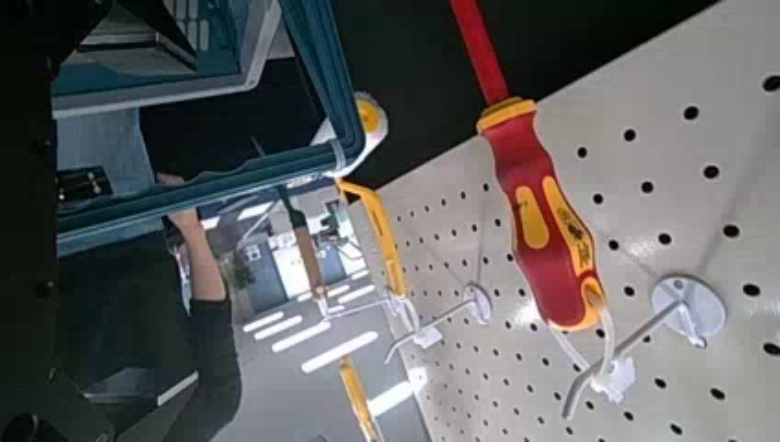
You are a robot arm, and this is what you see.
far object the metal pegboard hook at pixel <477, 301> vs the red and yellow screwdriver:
the metal pegboard hook
